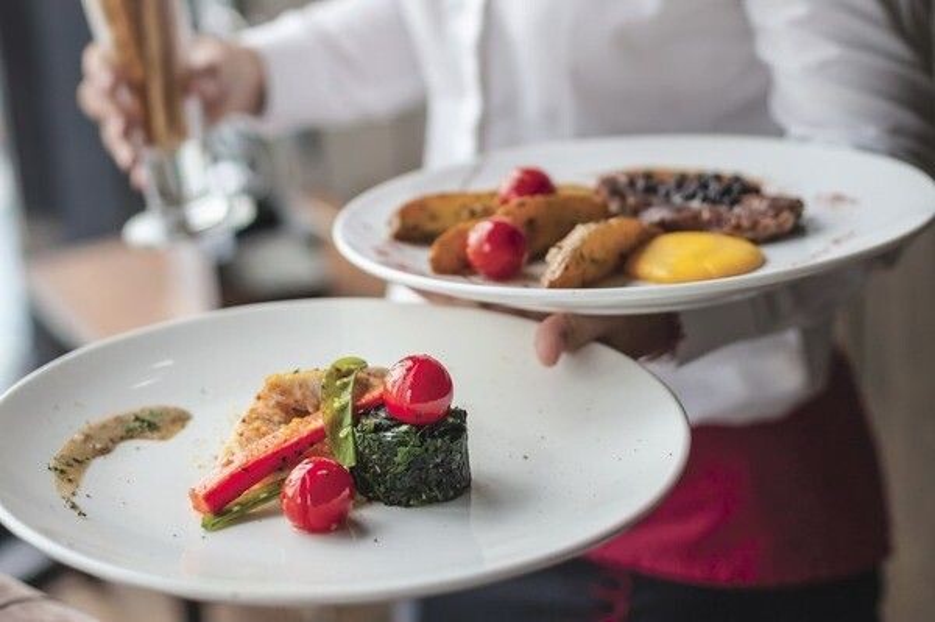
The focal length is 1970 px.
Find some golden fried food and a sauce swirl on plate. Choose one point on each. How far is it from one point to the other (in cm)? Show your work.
Golden fried food: pixel (525, 217), depth ≈ 95.4 cm
Sauce swirl on plate: pixel (109, 440), depth ≈ 84.1 cm
Gap in the image plane ≈ 20.7 cm
Depth gap = 95.4 − 84.1 = 11.3 cm
Total distance = √(gap in the image plane² + depth gap²) = √(20.7² + 11.3²) = 23.6 cm
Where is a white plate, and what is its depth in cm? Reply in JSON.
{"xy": [797, 169], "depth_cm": 101.1}
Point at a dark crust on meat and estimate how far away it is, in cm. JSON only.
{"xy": [702, 203], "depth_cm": 97.8}
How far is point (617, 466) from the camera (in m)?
0.795
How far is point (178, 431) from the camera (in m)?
0.856
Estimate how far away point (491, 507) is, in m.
0.791
